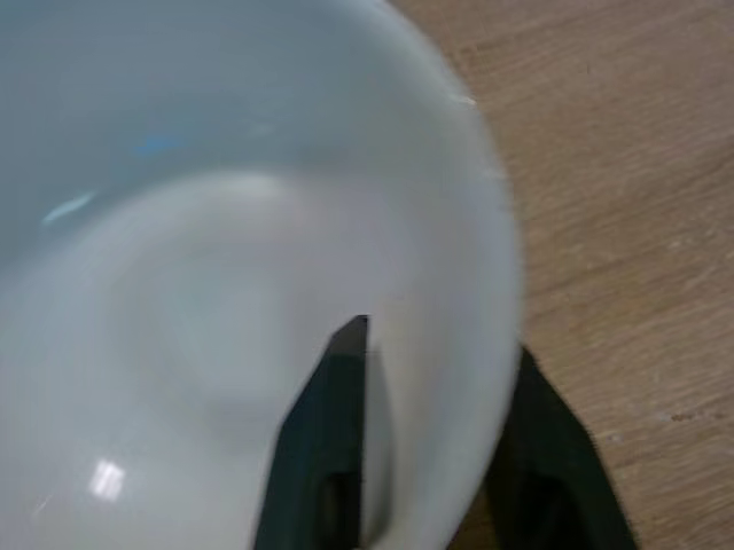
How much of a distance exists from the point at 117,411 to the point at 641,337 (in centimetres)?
12.7

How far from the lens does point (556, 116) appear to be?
151 millimetres

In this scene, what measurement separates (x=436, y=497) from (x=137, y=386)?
7.8 cm

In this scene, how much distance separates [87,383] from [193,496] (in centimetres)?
3.8

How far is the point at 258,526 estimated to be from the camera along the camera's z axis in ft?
0.202

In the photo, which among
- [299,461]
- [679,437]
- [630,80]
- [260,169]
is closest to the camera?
[299,461]

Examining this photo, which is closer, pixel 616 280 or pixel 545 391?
pixel 545 391

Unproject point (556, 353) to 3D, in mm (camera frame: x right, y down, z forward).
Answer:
(47, 21, 114)

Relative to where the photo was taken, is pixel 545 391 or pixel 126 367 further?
pixel 126 367

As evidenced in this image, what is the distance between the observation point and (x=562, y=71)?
16.1 centimetres

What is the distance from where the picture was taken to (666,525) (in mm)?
94

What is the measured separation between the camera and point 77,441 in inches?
4.21

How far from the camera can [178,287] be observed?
117 millimetres

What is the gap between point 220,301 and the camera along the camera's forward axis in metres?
0.116

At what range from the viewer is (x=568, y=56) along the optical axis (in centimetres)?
16.4

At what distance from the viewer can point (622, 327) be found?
113mm

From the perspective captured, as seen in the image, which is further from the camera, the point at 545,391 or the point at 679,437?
the point at 679,437

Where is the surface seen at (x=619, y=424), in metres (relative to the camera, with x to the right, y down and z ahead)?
(0.058, 0.036, 0.104)

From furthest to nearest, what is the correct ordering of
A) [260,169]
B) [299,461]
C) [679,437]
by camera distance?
1. [260,169]
2. [679,437]
3. [299,461]

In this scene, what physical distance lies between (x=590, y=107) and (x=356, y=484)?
14.2 cm

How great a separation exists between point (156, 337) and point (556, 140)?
0.427 feet

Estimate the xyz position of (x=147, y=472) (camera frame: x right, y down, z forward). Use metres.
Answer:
(-0.049, 0.047, 0.104)

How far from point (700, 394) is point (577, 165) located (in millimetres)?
71
